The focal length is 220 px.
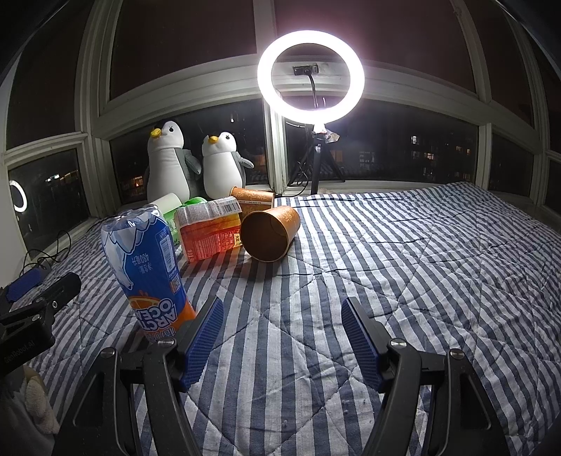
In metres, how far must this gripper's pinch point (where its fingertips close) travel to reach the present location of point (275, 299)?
0.108

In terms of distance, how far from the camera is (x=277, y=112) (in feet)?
1.627

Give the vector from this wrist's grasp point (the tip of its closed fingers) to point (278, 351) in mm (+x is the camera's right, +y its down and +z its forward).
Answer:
(-4, 57, 42)

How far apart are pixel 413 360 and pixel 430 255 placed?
0.279 m

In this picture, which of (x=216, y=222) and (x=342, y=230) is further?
(x=342, y=230)

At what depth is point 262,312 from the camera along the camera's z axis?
0.714 ft

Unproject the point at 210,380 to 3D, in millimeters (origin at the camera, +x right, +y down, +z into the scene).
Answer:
(-58, 112, 144)

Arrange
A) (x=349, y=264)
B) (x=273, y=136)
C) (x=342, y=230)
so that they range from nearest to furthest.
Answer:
(x=349, y=264)
(x=342, y=230)
(x=273, y=136)

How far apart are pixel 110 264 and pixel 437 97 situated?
3.014 feet

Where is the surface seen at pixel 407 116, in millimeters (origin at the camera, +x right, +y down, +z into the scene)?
(443, -449, 571)

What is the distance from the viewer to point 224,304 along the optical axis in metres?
0.231

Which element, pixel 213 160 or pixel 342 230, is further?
pixel 213 160

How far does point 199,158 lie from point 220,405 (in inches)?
27.31

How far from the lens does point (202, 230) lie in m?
0.284

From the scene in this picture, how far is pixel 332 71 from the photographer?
0.461m

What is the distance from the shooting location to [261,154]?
66.4cm

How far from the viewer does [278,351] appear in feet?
0.562

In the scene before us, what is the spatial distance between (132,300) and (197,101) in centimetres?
61.6

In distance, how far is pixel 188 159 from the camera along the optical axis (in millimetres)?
567

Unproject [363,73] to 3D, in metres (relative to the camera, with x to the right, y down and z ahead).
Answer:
(0.187, -0.391, 0.355)

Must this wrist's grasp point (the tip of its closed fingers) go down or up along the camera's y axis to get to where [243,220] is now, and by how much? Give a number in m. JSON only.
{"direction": "up", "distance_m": 0.069}

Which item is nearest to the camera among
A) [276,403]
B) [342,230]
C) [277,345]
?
[276,403]

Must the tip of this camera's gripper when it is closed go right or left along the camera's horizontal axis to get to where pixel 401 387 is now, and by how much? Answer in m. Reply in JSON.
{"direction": "right", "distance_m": 0.037}

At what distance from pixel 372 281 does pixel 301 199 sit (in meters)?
0.337

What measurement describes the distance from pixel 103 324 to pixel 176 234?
207 millimetres

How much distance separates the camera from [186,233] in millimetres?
275

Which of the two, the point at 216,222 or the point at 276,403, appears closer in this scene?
the point at 276,403
